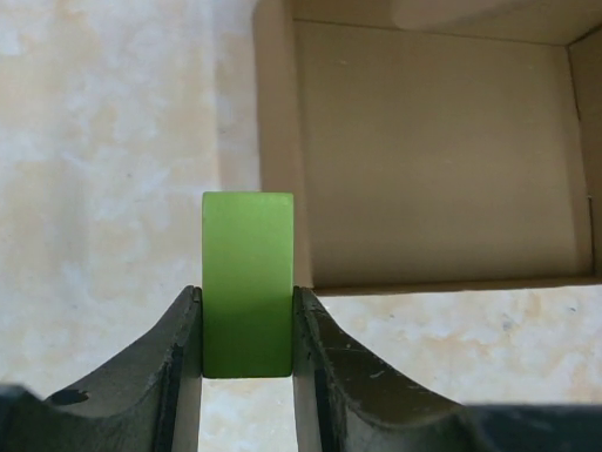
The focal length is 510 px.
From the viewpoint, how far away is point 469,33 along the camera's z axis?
38.6 cm

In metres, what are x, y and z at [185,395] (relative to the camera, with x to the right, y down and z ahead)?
(-0.022, 0.032, 0.095)

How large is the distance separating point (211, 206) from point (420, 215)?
0.243 meters

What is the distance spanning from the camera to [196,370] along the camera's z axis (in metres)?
0.116

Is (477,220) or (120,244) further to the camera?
(477,220)

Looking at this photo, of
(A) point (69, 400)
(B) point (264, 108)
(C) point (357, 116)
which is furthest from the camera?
(C) point (357, 116)

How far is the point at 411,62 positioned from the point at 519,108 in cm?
9.3

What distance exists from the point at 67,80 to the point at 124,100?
0.034 m

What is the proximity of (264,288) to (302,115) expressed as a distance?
21.8 cm

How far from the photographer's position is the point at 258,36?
31.8 centimetres

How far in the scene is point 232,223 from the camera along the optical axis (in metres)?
0.134

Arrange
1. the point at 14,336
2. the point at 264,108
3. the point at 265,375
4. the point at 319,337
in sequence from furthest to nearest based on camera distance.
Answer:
the point at 264,108 → the point at 14,336 → the point at 265,375 → the point at 319,337

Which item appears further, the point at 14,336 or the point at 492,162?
the point at 492,162

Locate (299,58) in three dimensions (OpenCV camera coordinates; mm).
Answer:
(-1, -111, 339)

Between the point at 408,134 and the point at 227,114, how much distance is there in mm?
128

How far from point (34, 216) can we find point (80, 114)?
0.065m

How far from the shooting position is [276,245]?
13.5 centimetres

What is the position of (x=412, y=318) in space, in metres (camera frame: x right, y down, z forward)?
(0.072, 0.061, 0.340)

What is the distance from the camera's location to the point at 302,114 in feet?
1.094

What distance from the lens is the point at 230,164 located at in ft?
1.021

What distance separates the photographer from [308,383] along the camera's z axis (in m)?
0.104

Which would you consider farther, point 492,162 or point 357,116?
point 492,162

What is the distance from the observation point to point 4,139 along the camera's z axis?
26.7 cm
